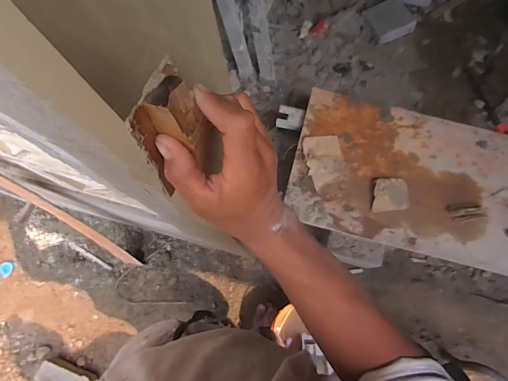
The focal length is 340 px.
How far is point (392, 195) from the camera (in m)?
1.169
